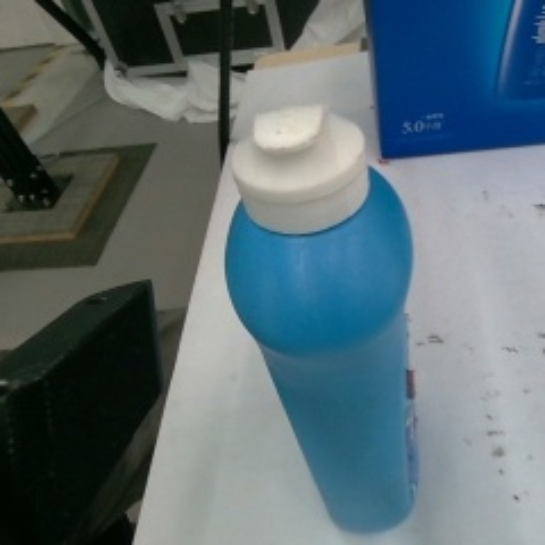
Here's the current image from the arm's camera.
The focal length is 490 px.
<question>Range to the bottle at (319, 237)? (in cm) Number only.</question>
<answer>11.5</answer>
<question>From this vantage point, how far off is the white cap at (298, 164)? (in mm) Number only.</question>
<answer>104</answer>
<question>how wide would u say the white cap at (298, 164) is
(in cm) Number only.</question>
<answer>2.9</answer>
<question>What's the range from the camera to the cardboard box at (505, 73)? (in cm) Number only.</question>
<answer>37.1</answer>
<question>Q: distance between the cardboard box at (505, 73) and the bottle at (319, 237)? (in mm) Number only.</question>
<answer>321</answer>
